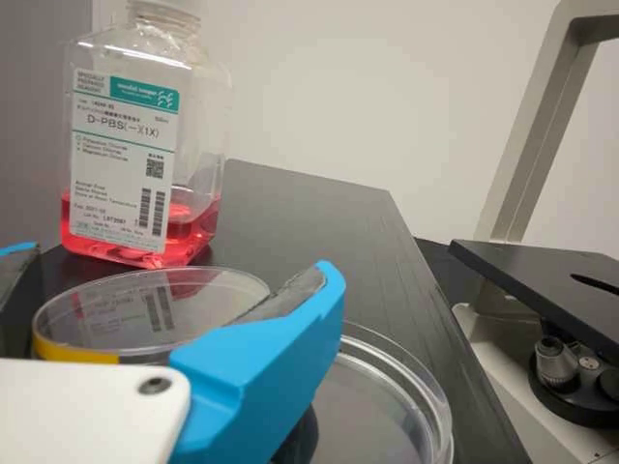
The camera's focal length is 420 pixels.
the spot at (414, 184) camera depth (m) = 1.007
Euclidean the spot at (166, 45)–the open petri dish @ (387, 396) (m) = 0.195
depth to the open petri dish @ (387, 396) (m) = 0.171
the spot at (544, 388) distance from viewpoint (m) = 0.297
3D dist the spot at (414, 184) to the spot at (391, 183) (m) = 0.054
closest to lens, the spot at (166, 45) or the spot at (322, 134) = spot at (166, 45)
measured depth of the spot at (606, 205) (m) = 0.959
the spot at (391, 183) range from camera (m) = 1.012
